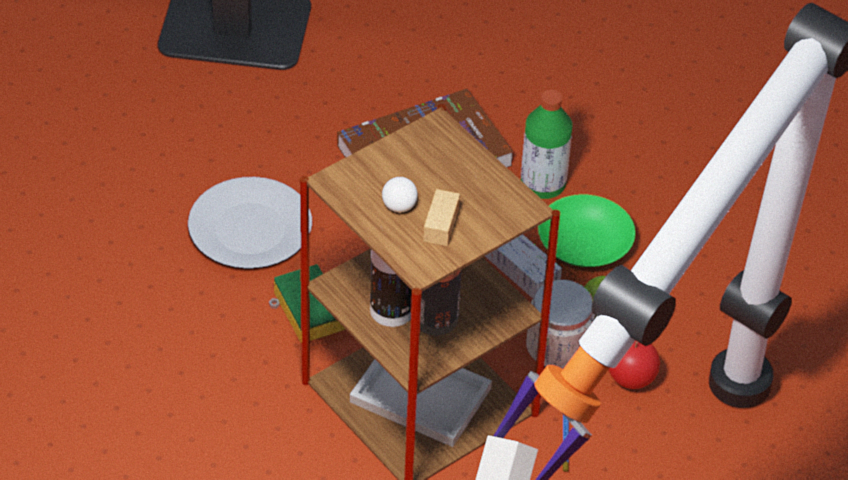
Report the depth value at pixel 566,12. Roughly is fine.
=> 13 feet
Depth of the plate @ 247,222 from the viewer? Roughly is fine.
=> 11 feet
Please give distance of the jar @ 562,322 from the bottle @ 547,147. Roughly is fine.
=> 1 foot
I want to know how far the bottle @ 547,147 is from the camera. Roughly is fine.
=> 11 feet
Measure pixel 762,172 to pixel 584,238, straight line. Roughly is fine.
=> 1 foot
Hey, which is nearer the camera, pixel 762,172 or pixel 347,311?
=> pixel 347,311
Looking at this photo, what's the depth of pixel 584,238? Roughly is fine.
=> 11 feet
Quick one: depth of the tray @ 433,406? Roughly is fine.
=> 11 feet
